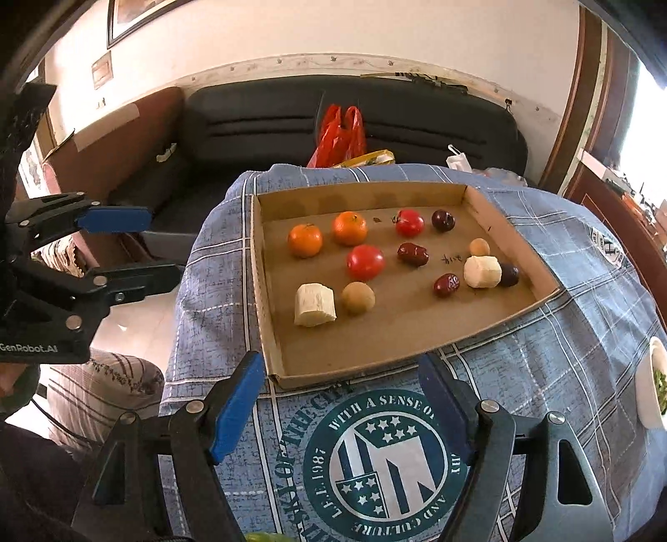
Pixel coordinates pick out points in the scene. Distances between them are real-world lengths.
Question: How far is pixel column 410, row 111 located from pixel column 278, row 342? Roughly is fine.
Answer: 1164 millimeters

Question: How far is pixel column 358, row 175 from where the picture was taken? Roughly is fine.
Answer: 344 millimeters

Question: In terms of distance from the camera, by what margin does pixel column 410, row 111 exceed pixel column 278, row 342? Roughly is fine.
Answer: 727 millimeters

Question: Let me know whether pixel column 305, row 257 is farther from the camera than 400 millimeters.
Answer: nope

Question: Pixel column 530, row 373 and pixel column 234, row 171: which one is nearer to the camera?
Answer: pixel column 530, row 373

